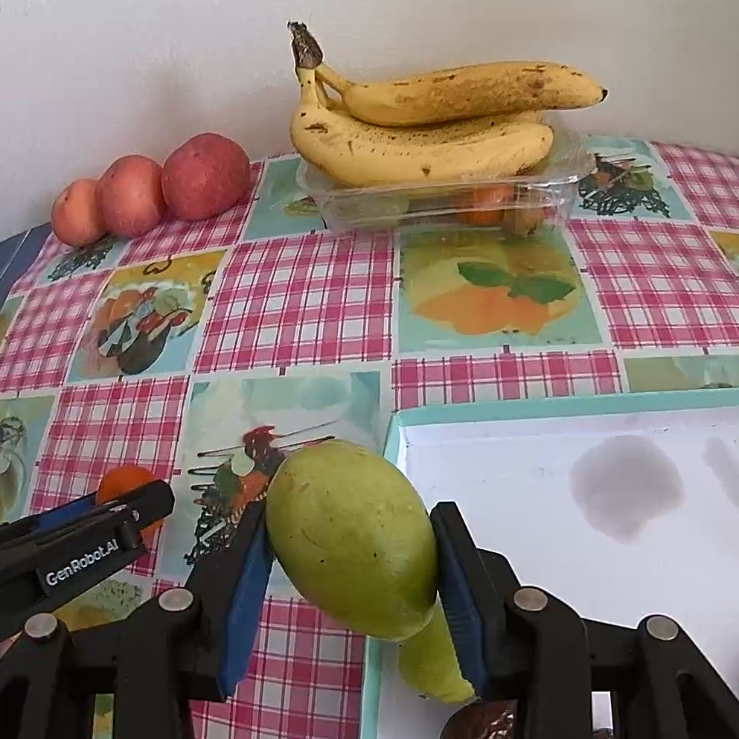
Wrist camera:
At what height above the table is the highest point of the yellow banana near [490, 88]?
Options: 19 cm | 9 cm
9 cm
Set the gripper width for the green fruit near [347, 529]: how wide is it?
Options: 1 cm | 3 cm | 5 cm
5 cm
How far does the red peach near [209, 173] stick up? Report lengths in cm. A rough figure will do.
5 cm
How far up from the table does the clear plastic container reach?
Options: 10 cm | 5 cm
5 cm
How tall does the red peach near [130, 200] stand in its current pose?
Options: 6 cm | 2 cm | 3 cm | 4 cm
6 cm
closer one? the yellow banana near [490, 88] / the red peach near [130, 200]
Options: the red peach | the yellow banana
the yellow banana
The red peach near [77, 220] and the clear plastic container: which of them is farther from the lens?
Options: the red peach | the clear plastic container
the red peach
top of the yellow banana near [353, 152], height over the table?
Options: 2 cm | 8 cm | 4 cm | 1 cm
8 cm
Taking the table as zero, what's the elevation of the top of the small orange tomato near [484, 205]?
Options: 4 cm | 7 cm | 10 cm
4 cm
